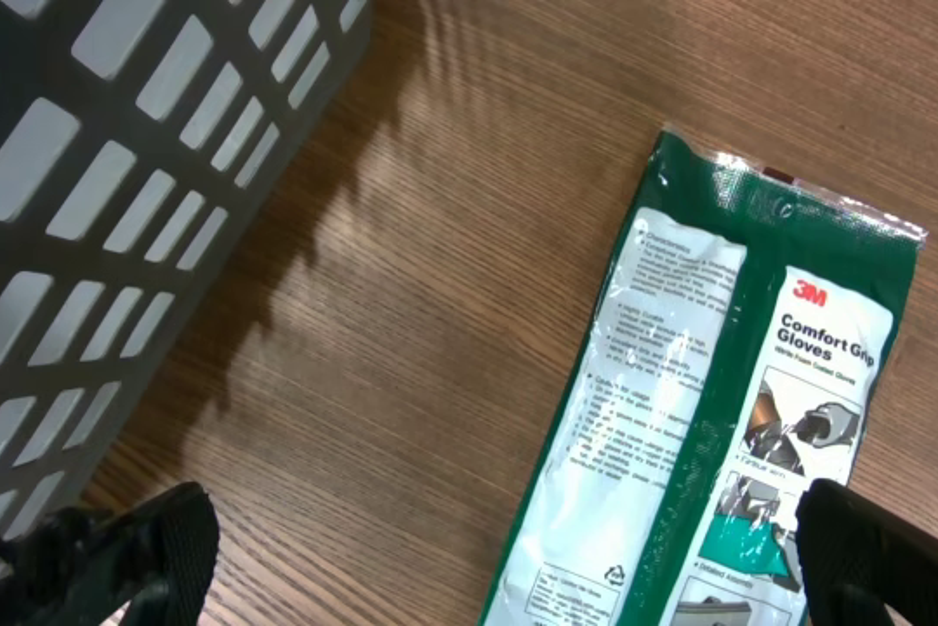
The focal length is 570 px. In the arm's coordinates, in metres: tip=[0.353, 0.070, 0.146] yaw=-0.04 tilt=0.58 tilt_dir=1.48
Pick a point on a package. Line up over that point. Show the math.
Package: pixel (711, 414)
Spot straight below the gripper: (497, 432)
Error right in the image ≈ 0.091 m
Error up in the image ≈ 0.010 m
Image right, in the arm's axes = (cos(yaw), sin(yaw)) = (cos(-0.04), sin(-0.04)) = (0.999, -0.040)
Image up, in the arm's axes = (-sin(yaw), cos(yaw)) = (0.040, 0.999)
Move = error right × image right + error up × image up = 0.091 × (0.999, -0.040) + 0.010 × (0.040, 0.999) = (0.091, 0.006) m
Goal = tip + move = (0.353, 0.070) + (0.091, 0.006) = (0.444, 0.076) m
Length of the move = √(0.091² + 0.006²) = 0.091 m
Lined up before moving (within 0.02 m)? 0.091 ≥ 0.02, so no
